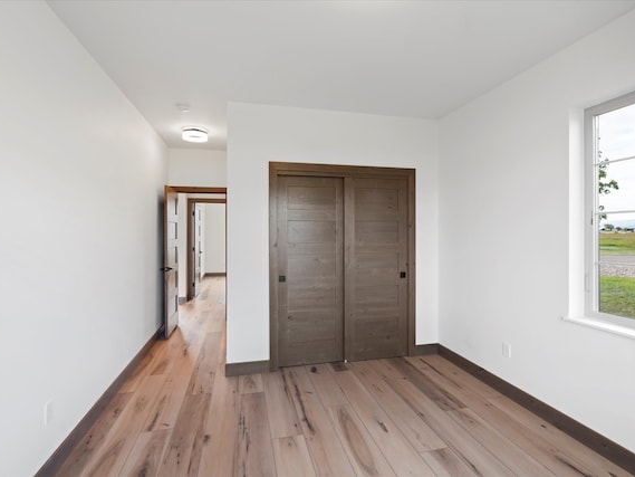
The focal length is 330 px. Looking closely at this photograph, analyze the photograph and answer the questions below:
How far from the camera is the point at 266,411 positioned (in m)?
2.62

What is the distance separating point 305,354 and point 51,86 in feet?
9.81

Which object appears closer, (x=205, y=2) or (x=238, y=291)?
(x=205, y=2)

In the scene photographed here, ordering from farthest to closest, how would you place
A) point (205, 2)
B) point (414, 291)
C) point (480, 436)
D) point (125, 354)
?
point (414, 291) → point (125, 354) → point (480, 436) → point (205, 2)

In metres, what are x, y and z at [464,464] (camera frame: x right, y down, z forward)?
(0.89, 1.36, 1.99)

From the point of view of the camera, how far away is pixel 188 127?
411 cm

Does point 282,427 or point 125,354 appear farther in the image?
point 125,354

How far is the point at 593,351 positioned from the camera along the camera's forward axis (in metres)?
2.12

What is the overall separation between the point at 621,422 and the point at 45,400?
11.0 feet

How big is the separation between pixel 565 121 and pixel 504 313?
5.19 ft

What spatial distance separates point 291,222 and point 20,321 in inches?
88.4

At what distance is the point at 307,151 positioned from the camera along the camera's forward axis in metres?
3.48

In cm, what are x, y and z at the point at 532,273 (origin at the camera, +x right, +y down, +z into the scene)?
(170, 27, 258)

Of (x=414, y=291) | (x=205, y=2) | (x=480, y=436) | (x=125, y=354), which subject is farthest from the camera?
(x=414, y=291)

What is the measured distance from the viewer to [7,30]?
5.18 ft

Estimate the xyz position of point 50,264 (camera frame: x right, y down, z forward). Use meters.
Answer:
(-1.53, 0.15, 1.94)

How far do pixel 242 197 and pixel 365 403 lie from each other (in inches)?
85.8

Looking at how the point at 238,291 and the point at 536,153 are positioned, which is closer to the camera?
the point at 536,153

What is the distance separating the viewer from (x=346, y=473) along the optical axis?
1926 millimetres

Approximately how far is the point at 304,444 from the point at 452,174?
2.93 meters

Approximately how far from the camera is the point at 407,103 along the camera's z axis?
3329mm

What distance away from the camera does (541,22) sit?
2023mm

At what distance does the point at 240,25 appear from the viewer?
2088 millimetres
